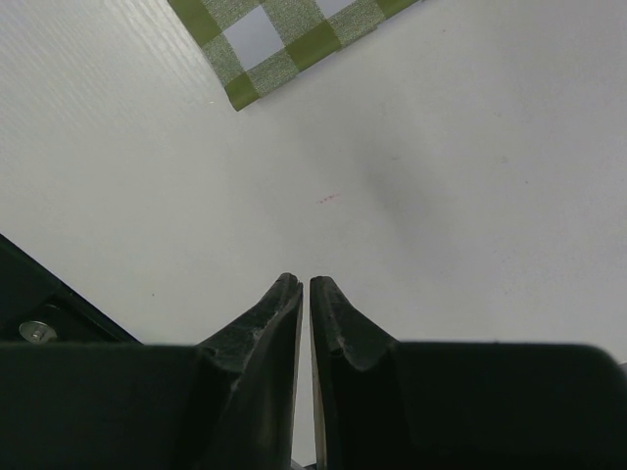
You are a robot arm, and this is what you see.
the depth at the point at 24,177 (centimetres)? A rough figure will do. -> Roughly 25 centimetres.
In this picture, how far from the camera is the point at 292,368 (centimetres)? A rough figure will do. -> That's 12 centimetres.
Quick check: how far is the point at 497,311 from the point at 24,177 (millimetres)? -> Around 362 millimetres.
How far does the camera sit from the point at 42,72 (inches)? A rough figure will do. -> Depth: 8 inches.
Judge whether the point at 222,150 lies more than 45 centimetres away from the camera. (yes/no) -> No
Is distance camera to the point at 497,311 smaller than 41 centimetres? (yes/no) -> Yes
